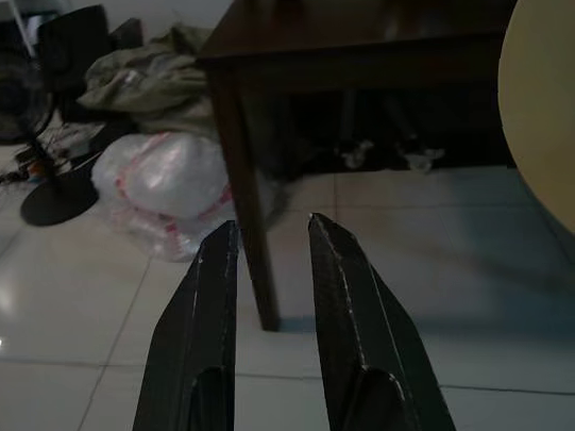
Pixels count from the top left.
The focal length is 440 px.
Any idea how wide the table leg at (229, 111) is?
4.5 cm
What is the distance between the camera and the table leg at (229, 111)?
66.1 cm
